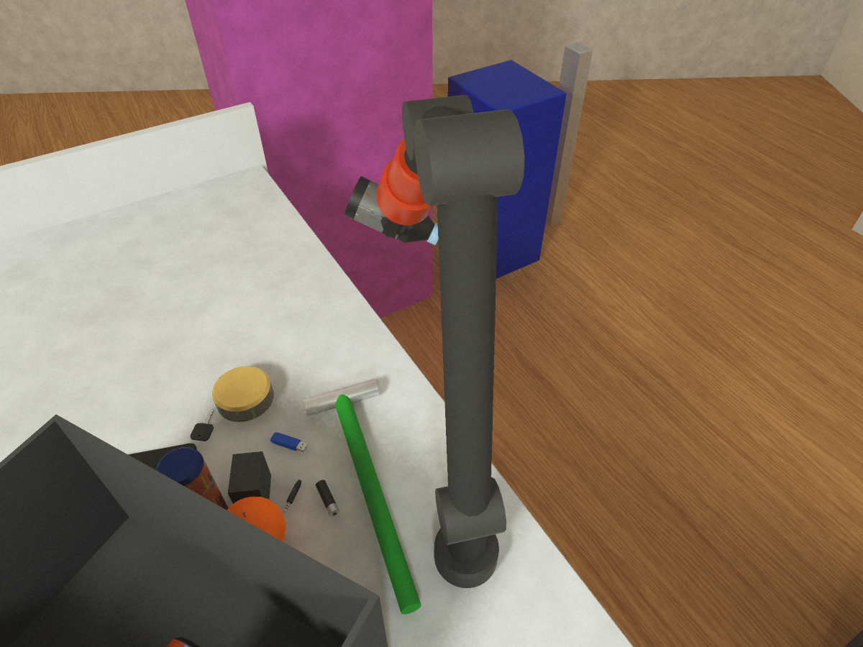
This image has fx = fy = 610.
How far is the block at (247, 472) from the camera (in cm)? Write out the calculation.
Physical span: about 5.8 cm
Edge pixels: (246, 453), (250, 496)
Span in the image = sqrt((250 - 246)^2 + (496 - 453)^2) = 43 px
Depth = focal length * physical span / span in the image = 610 * 5.8 / 43 = 82.3 cm
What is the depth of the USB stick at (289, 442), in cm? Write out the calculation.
Physical span: about 5.3 cm
Edge pixels: (272, 436), (306, 448)
Span in the image = sqrt((306 - 272)^2 + (448 - 436)^2) = 36 px
Depth = focal length * physical span / span in the image = 610 * 5.3 / 36 = 89.8 cm
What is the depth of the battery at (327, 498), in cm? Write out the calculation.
Physical span: about 5.1 cm
Edge pixels: (319, 480), (335, 514)
Span in the image = sqrt((335 - 319)^2 + (514 - 480)^2) = 38 px
Depth = focal length * physical span / span in the image = 610 * 5.1 / 38 = 81.9 cm
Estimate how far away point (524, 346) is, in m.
2.243
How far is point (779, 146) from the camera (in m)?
3.216
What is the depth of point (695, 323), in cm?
232.5
